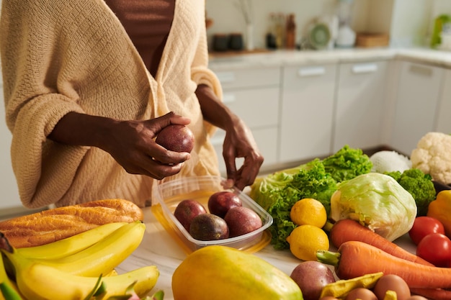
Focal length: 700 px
Measured from the camera, the plastic food container is 129 centimetres away.
The estimated width of the plastic food container is 15 centimetres.
Taking its longest dimension, the plastic food container measures about 22 centimetres.
A ruler laid along the orange carrot seen at x=371, y=239 would read about 22 centimetres.
The green lettuce seen at x=305, y=187 and the orange carrot seen at x=371, y=239 are 17 centimetres apart.
Depth comparison of the banana seen at x=70, y=242 and the green lettuce seen at x=305, y=187: the farther is the green lettuce.
